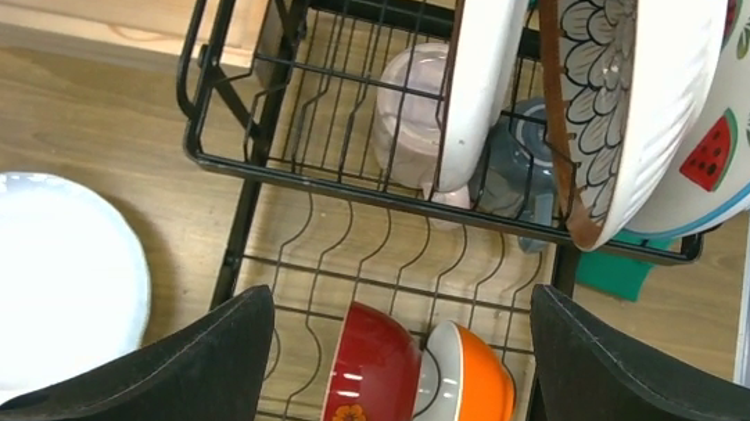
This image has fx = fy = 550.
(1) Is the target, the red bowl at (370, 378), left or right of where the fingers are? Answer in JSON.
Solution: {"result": "left"}
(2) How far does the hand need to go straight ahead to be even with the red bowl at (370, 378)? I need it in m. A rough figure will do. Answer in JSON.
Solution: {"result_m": 0.08}
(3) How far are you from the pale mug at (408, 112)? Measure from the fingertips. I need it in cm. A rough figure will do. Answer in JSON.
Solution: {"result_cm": 25}
